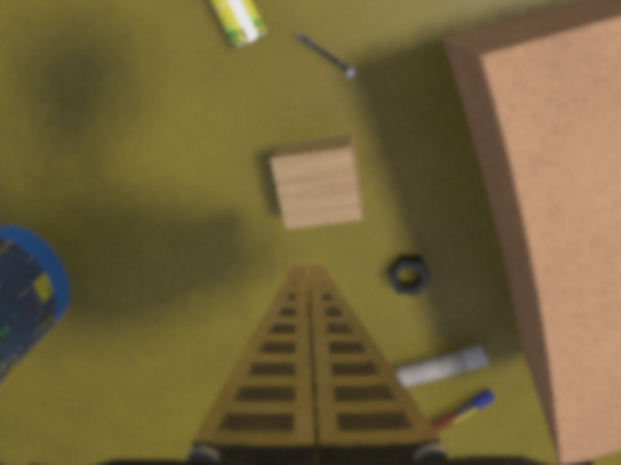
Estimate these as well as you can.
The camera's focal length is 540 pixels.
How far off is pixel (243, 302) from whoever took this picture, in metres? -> 0.259 metres, roughly.
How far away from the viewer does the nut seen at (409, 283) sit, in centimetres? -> About 24.1 centimetres from the camera.
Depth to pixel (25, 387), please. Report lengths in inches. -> The camera is 12.2 inches from pixel (25, 387).
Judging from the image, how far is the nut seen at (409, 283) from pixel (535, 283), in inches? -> It comes to 3.8 inches.
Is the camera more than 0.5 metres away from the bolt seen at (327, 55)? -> nope
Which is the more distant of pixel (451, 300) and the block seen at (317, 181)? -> Pixel (451, 300), I'd say.
